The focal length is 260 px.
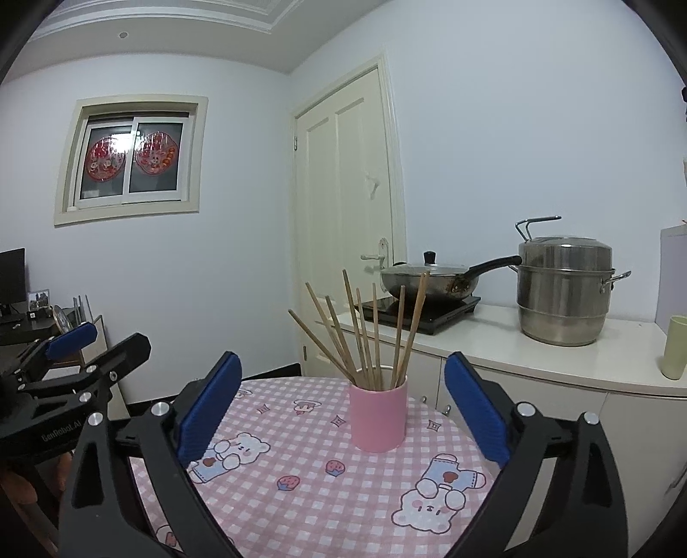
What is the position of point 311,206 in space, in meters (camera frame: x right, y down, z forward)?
(-0.201, -0.477, 1.673)

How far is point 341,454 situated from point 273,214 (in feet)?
5.57

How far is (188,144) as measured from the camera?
1.41 meters

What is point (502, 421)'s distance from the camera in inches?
2.66

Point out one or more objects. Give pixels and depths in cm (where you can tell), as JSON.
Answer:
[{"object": "pink cup", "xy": [378, 419], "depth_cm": 31.0}, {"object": "cream door", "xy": [348, 223], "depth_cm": 142.3}, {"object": "lidded wok", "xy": [434, 279]}, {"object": "pink checked cloth", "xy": [300, 493], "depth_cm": 24.1}, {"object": "pale green cup", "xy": [675, 351]}, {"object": "steel steamer pot", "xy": [562, 292], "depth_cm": 42.2}]

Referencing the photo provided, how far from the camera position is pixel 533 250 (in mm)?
496

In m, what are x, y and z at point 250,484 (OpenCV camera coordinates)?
(-0.116, 0.259, 0.249)

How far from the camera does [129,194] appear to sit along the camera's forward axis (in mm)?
1215

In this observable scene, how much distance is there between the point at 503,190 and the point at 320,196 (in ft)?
3.59

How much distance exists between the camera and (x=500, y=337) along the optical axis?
1.793ft

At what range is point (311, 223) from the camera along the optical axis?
5.523 ft

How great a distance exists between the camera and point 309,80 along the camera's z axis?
1561 millimetres

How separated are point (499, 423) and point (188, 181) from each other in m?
1.85

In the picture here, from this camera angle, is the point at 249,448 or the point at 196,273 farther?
the point at 196,273

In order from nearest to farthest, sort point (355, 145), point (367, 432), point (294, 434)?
1. point (367, 432)
2. point (294, 434)
3. point (355, 145)

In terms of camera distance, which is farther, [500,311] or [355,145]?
[355,145]

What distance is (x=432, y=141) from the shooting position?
3.197 feet

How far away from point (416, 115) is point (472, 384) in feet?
4.05
